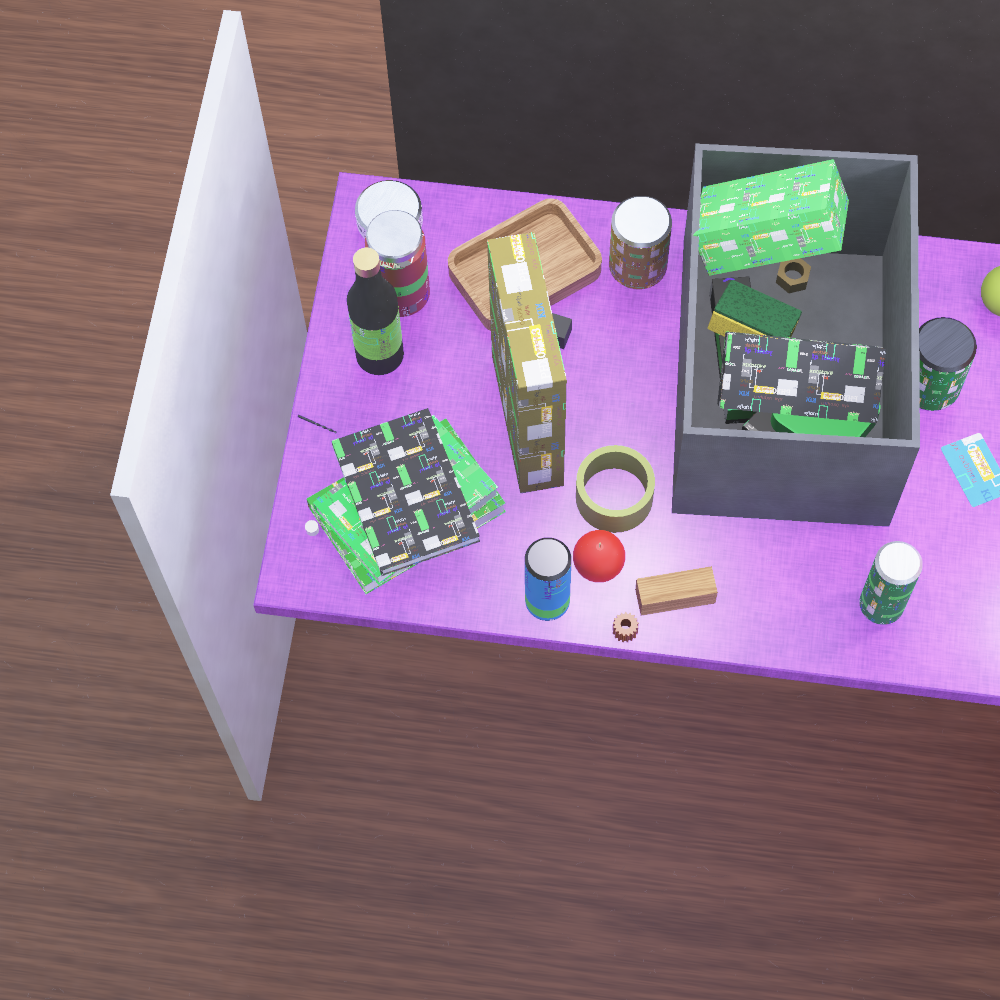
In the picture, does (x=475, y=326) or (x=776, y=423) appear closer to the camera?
(x=776, y=423)

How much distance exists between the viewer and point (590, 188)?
332.0 cm

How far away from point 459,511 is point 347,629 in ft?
3.155

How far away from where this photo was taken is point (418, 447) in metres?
2.487

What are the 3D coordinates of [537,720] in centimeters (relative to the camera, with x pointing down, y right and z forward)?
(34.7, 5.9, 330.6)

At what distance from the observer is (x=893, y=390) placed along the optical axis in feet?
8.145

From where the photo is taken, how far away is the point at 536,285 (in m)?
2.329

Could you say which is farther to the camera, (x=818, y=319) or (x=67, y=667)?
(x=67, y=667)

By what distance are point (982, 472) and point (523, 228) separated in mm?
652

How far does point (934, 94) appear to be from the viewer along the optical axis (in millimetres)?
2974

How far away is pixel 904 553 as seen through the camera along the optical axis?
234.9cm

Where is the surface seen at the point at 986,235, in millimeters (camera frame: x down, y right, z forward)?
(-414, 761, 3286)

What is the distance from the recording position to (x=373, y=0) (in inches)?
152.63

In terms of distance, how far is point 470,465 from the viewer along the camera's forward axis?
2.495 m

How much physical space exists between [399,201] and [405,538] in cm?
47.9

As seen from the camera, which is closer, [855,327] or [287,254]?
[855,327]

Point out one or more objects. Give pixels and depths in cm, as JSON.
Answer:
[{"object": "box", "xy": [527, 362], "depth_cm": 229.0}]

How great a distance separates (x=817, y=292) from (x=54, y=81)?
5.775ft
